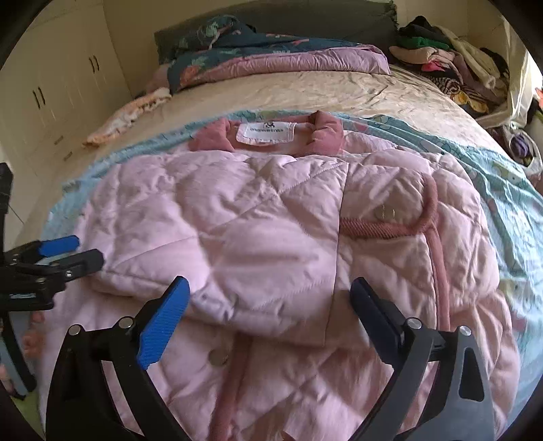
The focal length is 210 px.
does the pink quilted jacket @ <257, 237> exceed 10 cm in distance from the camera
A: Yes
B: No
A
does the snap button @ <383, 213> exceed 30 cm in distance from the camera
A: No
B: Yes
A
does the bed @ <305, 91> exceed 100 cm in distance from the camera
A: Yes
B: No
B
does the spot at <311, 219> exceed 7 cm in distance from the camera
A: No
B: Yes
B
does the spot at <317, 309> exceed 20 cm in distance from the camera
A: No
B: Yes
A
